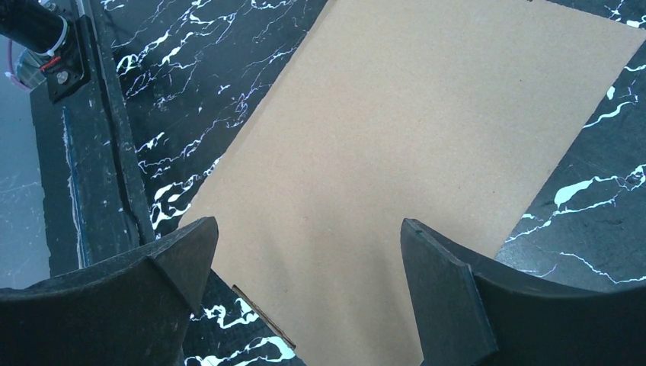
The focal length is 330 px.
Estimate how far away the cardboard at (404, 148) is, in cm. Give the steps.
Real size ≈ 24.3 cm
Edges: (287, 67), (514, 225)
Apparent size = sqrt((514 - 287)^2 + (225 - 67)^2) = 277 px
Depth = focal length * real size / apparent size = 330 * 24.3 / 277 = 28.9 cm
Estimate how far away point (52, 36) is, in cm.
45.4
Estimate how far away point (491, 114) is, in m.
0.25
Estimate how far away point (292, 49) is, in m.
0.33
